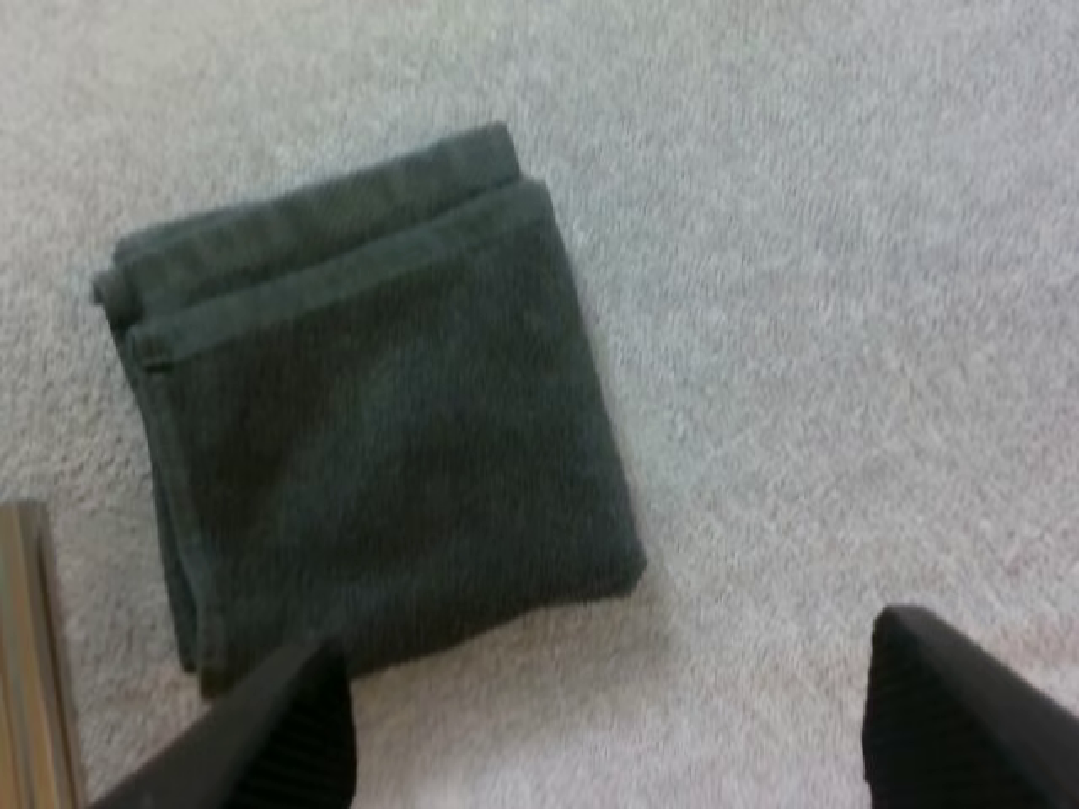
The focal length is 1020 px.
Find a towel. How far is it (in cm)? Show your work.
Position in the image: (354, 353)
Edges: (304, 190), (424, 653)
Span in the image = √((424 − 304)² + (653 − 190)²) = 478 px
True span ≈ 15.3 cm
Distance = focal length × true span / span in the image = 1020 × 15.3 / 478 = 32.6 cm
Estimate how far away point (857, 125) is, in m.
0.342
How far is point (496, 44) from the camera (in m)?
0.351
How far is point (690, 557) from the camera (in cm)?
33.3
